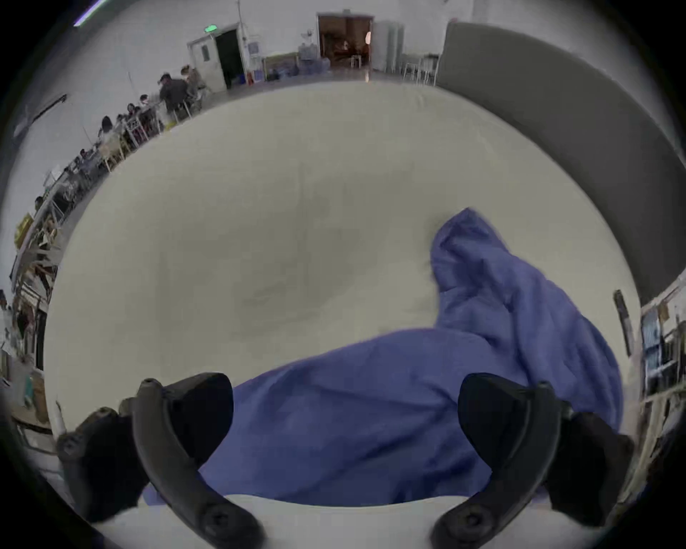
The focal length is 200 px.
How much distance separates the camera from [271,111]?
421mm

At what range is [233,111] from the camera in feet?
1.58

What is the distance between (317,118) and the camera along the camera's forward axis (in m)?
0.37

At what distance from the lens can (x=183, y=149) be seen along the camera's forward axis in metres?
0.36

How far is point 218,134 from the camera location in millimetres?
373

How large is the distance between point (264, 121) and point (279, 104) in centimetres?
15.3

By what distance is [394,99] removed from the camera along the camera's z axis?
18.40 inches

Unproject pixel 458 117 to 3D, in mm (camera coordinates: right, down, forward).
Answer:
(345, -474, 423)

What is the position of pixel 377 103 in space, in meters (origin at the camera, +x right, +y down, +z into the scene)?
(0.093, -0.475, 0.428)

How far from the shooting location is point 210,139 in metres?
0.37

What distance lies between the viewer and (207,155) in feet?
1.04

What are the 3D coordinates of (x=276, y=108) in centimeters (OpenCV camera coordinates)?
(-19.3, -48.3, 43.7)

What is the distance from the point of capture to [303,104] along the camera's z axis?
0.43m
